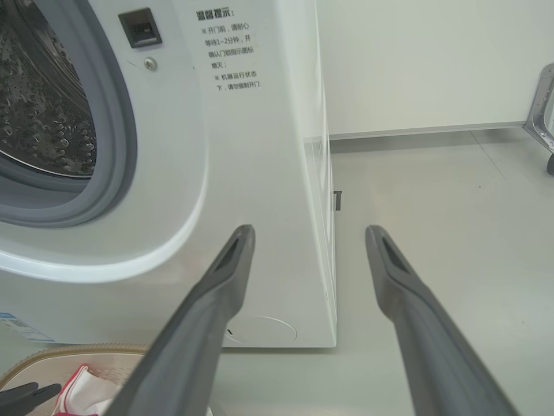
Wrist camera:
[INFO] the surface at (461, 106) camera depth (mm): 722
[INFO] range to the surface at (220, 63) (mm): 183
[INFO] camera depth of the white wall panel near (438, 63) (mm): 670
